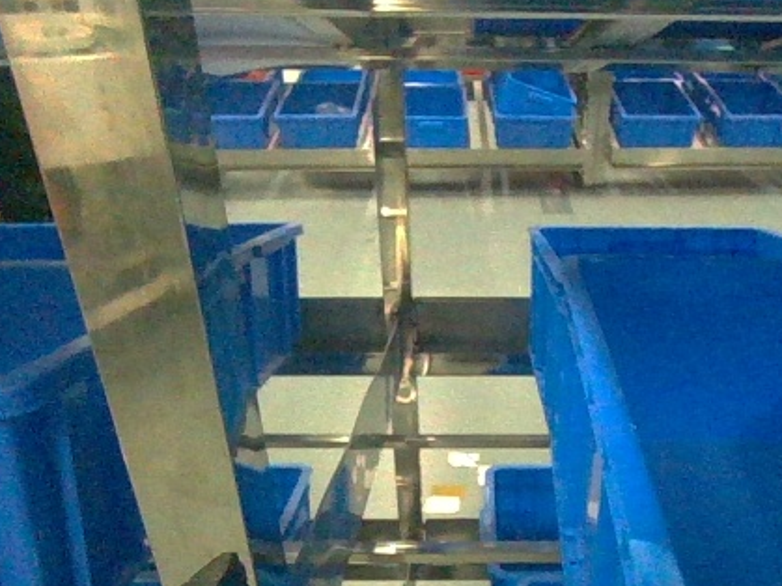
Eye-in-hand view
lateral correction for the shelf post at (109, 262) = left
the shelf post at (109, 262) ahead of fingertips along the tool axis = 13.9 centimeters
